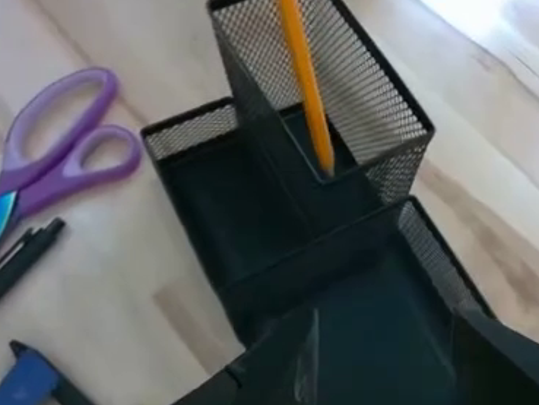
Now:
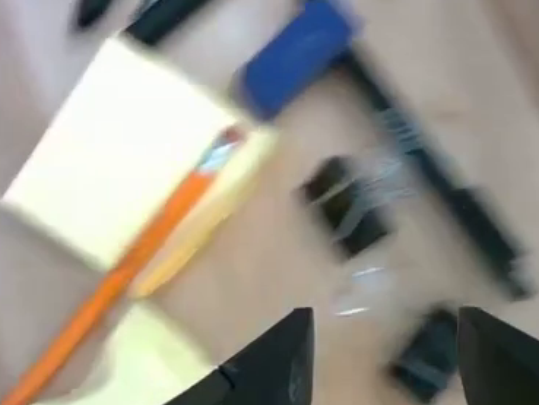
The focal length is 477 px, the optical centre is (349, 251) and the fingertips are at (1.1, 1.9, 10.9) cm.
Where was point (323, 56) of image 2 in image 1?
[43, 388]
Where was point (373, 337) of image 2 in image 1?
out of view
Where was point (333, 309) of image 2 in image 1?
out of view
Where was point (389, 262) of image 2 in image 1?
out of view
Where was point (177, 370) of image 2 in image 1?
out of view
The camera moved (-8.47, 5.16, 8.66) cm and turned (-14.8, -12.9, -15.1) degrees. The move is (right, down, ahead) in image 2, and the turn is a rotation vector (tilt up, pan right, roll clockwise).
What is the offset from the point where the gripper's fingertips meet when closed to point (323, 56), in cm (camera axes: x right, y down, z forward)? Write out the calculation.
Match in image 1: (43, 388)
Lens distortion: small
Without the rotation = (43, 388) rotated by (14.8, 12.9, 15.1) degrees = (175, 194)
Disparity in x = 175 - 323 = -148 px
Pixels from centre = 175 - 349 = -174 px
Depth = (focal length * move right - pixels from centre * move ahead) / disparity = (477 * (-8.47) - (-174) * 8.66) / (-148) = (-4040.19 - (-1506.84)) / (-148) = -2533.35 / (-148) = 17.1 cm
Right of the camera = (x - centre x) * depth / focal length = (323 - 349) * 17.1 / 477 = -0.9 cm
Down from the camera = (y - centre y) * depth / focal length = (56 - 251) * 17.1 / 477 = -7.0 cm
Offset = (right, down, depth) - fingertips = (-0.9, -7.0, 17.1) - (1.1, 1.9, 10.9) = (-2.0, -8.9, 6.2) cm
Between the fingers? no
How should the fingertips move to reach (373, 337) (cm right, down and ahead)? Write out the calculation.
Match in image 1: out of view, so can't triangulate
Depth by eye ≈ 16.8 cm
Right of the camera = (x - centre x) * depth / focal length = (373 - 349) * 16.8 / 477 = 0.8 cm
Down from the camera = (y - centre y) * depth / focal length = (337 - 251) * 16.8 / 477 = 3.0 cm
Offset = (right, down, depth) - fingertips = (0.8, 3.0, 16.8) - (1.1, 1.9, 10.9) = (-0.3, 1.1, 5.9) cm
Between the fingers? no
